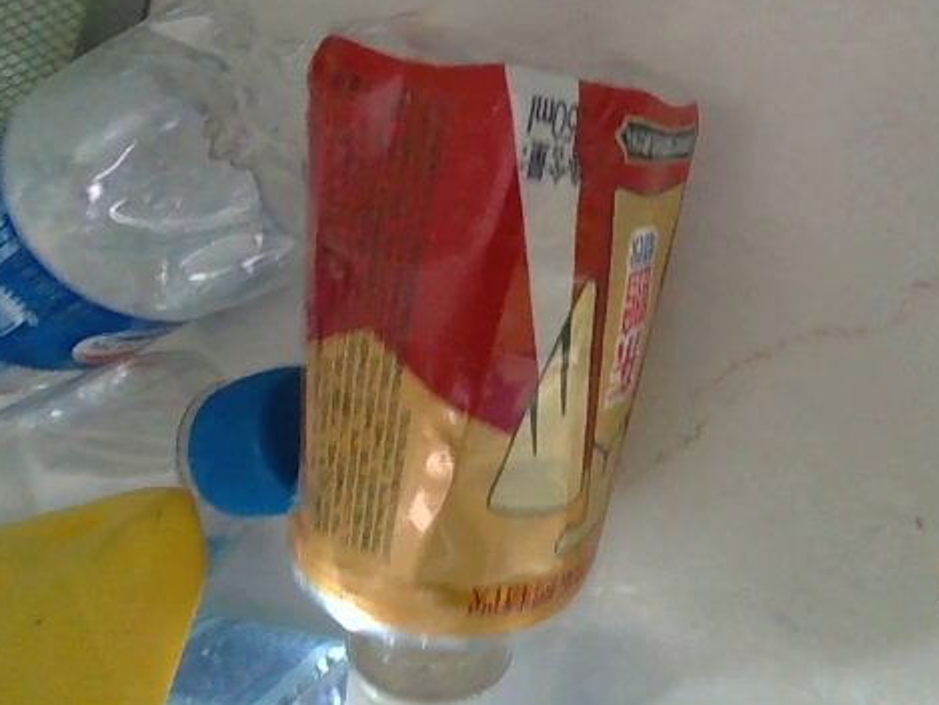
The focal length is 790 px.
To fit around the red-and-orange bottle, the fingers should spread 53 millimetres.
